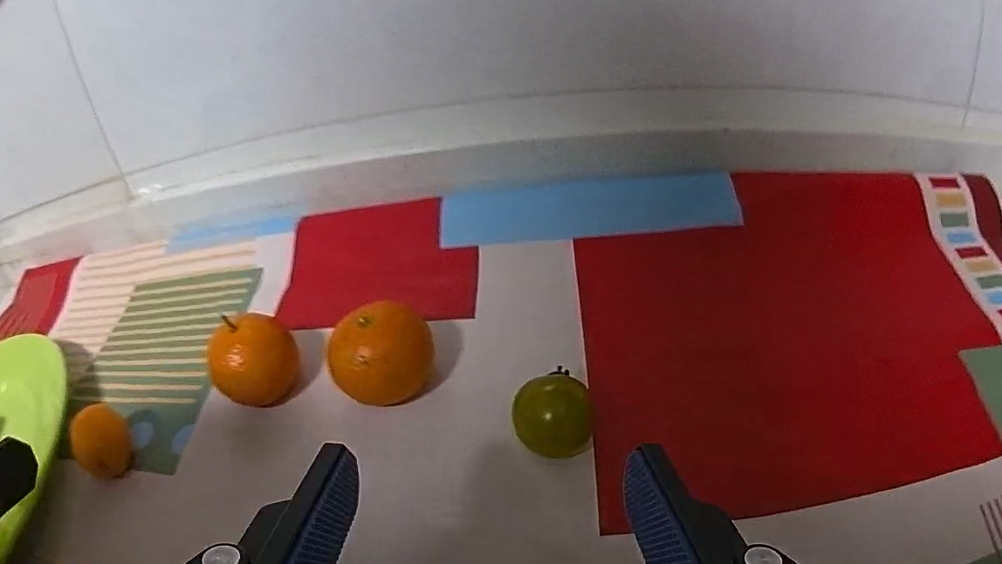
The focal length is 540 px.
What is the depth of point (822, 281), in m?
0.216
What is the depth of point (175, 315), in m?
0.274
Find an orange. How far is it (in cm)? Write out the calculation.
Position in the image: (383, 342)
Edges: (326, 353), (434, 353)
Span in pixels = 434 - 326 = 108 px
Physical span ≈ 4.1 cm
Depth = focal length × physical span / span in pixels = 540 × 4.1 / 108 = 20.5 cm
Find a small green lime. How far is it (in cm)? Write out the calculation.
Position in the image: (552, 417)
Edges: (543, 376), (561, 458)
Span in pixels = √((561 - 543)² + (458 - 376)²) = 84 px
Physical span ≈ 2.8 cm
Depth = focal length × physical span / span in pixels = 540 × 2.8 / 84 = 18.0 cm
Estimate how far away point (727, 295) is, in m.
0.221
